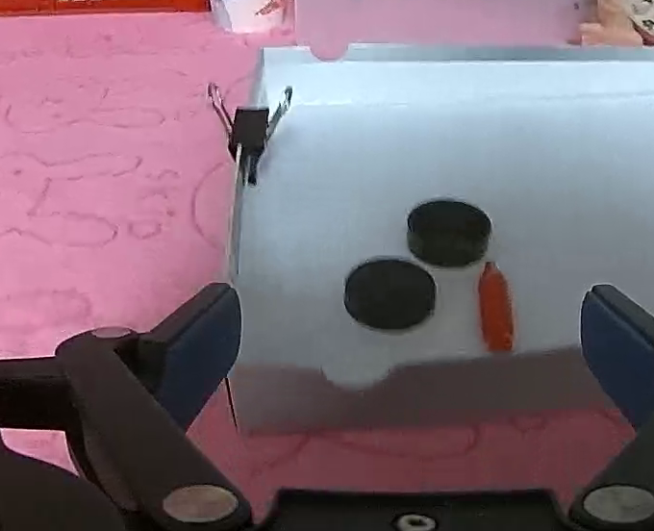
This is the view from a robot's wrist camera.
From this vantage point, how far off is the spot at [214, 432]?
22.3 cm
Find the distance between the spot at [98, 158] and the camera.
35.3 cm
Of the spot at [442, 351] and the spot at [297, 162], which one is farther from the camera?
The spot at [297, 162]
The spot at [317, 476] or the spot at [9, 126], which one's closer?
The spot at [317, 476]
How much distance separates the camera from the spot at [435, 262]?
28.0 cm
